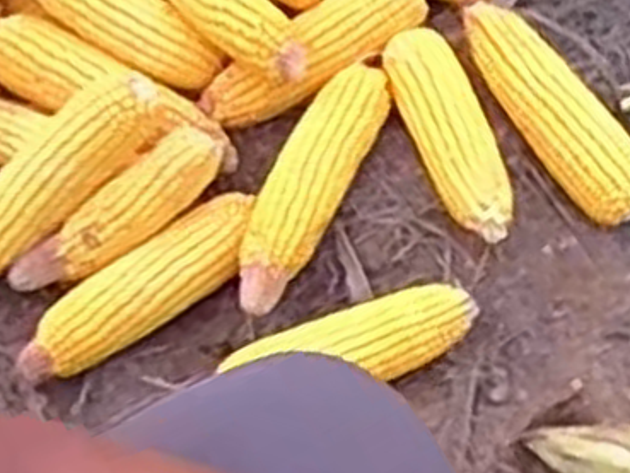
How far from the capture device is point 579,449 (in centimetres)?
78.4

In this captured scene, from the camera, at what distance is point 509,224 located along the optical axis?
0.883 m

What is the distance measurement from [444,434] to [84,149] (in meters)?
0.323

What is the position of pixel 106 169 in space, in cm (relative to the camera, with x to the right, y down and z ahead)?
(-15.0, -4.9, 89.5)

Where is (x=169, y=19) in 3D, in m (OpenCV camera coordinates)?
(-0.115, -0.173, 0.974)

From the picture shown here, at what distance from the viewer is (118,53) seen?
98.6cm

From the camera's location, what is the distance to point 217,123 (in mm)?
965

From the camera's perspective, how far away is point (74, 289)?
89.9 centimetres

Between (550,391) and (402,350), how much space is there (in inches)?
4.23

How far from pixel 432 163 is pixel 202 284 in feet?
0.632

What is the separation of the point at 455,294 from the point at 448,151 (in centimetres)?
11.5

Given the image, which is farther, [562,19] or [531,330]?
[562,19]

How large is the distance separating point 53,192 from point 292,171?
0.171 metres

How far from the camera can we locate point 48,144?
34.32 inches

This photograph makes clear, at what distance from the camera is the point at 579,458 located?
0.782 m

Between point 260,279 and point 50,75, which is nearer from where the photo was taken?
point 260,279

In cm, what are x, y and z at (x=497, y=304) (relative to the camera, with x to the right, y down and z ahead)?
(13.5, 5.0, 89.1)

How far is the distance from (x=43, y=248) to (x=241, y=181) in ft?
0.504

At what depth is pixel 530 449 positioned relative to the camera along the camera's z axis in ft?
2.665

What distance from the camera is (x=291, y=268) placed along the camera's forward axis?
88.6cm
